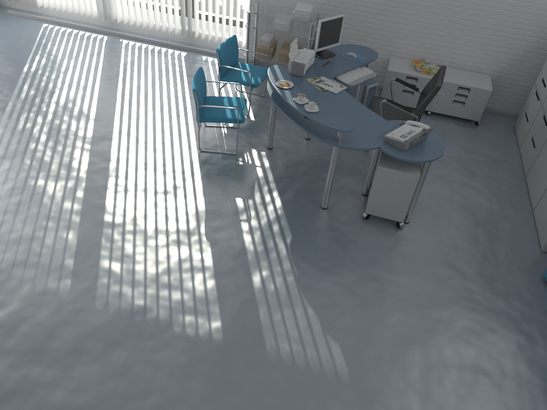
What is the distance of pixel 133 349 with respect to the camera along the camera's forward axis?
318 cm

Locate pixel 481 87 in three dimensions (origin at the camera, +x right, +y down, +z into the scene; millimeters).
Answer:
(2446, -1385, 5569)

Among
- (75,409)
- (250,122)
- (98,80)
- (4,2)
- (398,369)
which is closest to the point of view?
(75,409)

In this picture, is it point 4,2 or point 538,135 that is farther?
point 4,2

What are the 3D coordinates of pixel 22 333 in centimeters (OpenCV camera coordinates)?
(-170, 87, 320)

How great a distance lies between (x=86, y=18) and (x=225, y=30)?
225 cm

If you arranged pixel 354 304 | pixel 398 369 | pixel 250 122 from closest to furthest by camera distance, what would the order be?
1. pixel 398 369
2. pixel 354 304
3. pixel 250 122

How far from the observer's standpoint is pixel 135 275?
3.65m

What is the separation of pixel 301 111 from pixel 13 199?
2638 mm

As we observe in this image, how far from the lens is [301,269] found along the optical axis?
3.84m

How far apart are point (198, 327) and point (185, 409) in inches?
23.2

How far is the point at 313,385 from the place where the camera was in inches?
122

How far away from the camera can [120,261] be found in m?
3.74

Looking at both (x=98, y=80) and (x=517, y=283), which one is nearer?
(x=517, y=283)

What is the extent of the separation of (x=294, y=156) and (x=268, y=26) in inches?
77.5

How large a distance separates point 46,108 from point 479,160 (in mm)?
4877

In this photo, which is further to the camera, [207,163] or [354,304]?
[207,163]

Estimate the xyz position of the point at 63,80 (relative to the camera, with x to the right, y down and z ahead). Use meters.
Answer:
(-2.57, -1.52, 5.81)

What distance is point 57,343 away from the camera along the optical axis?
10.4ft

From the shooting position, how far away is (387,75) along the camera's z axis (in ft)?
18.9

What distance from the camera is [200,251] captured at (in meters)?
3.89

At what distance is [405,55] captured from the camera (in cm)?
602

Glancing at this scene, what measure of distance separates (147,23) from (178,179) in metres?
3.46
